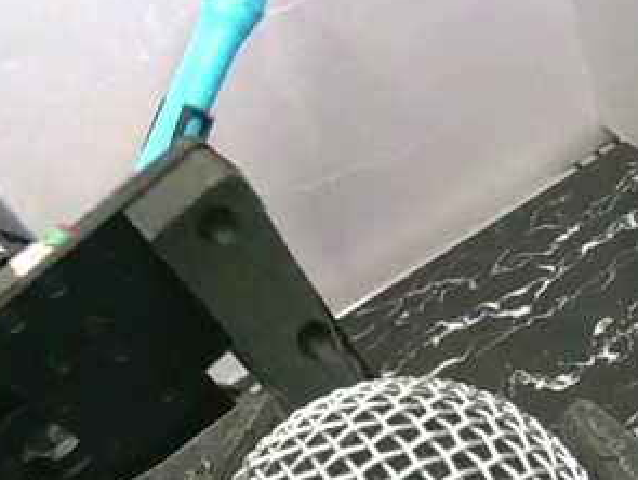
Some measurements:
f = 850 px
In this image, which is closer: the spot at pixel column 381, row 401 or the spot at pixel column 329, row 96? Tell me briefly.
Going with the spot at pixel column 381, row 401.
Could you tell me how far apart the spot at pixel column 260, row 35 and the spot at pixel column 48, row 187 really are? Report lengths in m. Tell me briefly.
About 0.246 metres, straight-line.
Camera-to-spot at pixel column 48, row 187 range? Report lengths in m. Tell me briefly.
About 0.839 metres.
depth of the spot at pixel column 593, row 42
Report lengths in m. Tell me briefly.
0.957 metres or so.
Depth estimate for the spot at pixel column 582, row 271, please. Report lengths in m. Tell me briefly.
Looks like 0.874 metres.
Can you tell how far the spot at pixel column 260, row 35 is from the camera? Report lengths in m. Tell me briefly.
0.838 metres or so.
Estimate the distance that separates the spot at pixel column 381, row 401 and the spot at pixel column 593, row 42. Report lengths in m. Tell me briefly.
Straight line: 0.941 metres.
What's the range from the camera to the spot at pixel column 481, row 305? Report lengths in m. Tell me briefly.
0.896 metres.
